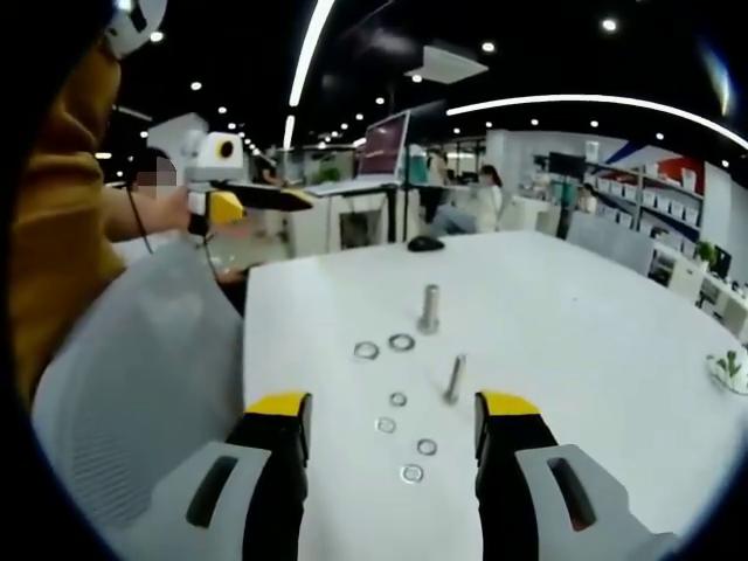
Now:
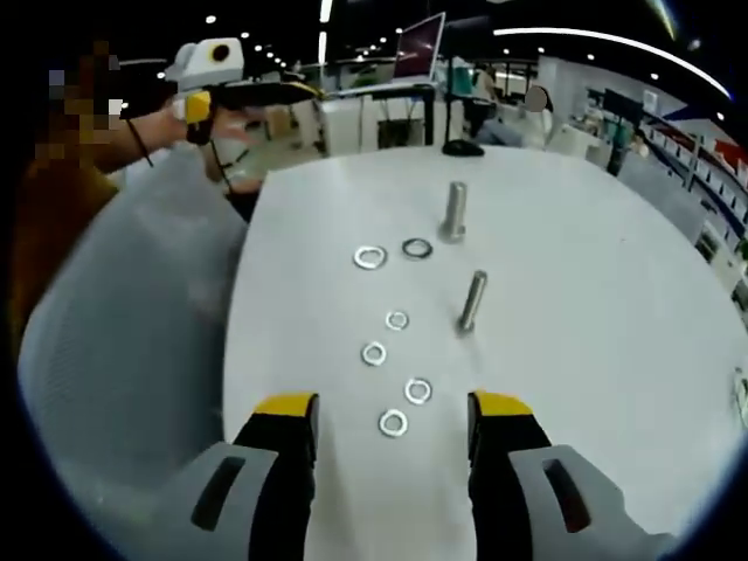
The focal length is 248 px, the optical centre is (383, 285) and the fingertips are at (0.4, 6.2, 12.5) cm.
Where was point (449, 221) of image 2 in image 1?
[426, 316]
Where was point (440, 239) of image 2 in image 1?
[419, 332]
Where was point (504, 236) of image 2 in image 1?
[472, 322]
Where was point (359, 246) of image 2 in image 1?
[354, 342]
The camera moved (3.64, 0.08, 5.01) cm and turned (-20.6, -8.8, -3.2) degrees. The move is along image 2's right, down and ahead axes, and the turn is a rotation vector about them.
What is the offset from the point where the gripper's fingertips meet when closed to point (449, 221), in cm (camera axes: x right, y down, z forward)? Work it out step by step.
Same point in image 1: (426, 316)
Lens distortion: too large to triangulate
Estimated depth: about 26.1 cm
Right of the camera: about 7.3 cm
Down from the camera: about -7.1 cm
From the fingertips = (right, down, depth) - fingertips = (7.3, -7.1, 26.1) - (0.4, 6.2, 12.5) = (6.9, -13.3, 13.6) cm
Would closing now pinch that exact spot? no
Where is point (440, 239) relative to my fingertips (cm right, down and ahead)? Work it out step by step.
Same point in image 1: (419, 332)
Lens distortion: small
Corrected for the turn = (419, 332) rotated by (20.6, 8.8, 3.2) degrees = (459, 245)
Disparity in x = 459 - 440 = 19 px
Pixels from centre = 459 - 383 = 76 px
Depth = (focal length * move right - pixels from centre * move ahead) / disparity = (248 * 3.64 - 76 * 5.01) / 19 = (902.72 - 380.76) / 19 = 521.96 / 19 = 27.5 cm
Right of the camera: about 6.5 cm
Down from the camera: about -5.3 cm
From the fingertips = (right, down, depth) - fingertips = (6.5, -5.3, 27.5) - (0.4, 6.2, 12.5) = (6.1, -11.5, 15.0) cm
Would closing now pinch that exact spot? no
